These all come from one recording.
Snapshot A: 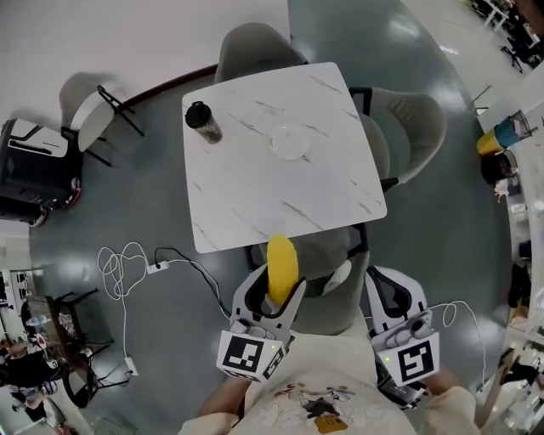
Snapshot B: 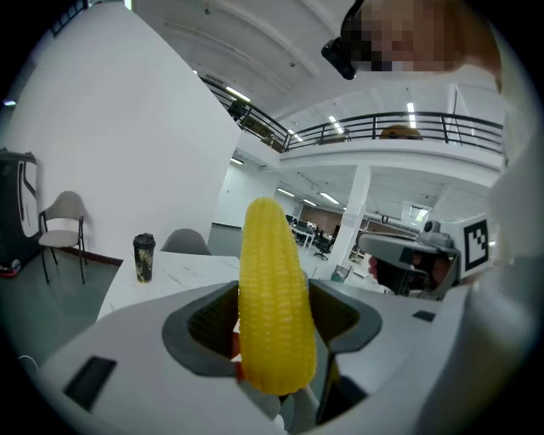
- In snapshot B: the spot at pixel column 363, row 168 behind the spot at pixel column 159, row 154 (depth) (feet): 2.6
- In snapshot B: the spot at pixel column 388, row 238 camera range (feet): 0.4
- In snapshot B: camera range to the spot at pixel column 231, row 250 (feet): 9.9
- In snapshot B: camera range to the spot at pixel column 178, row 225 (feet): 4.3
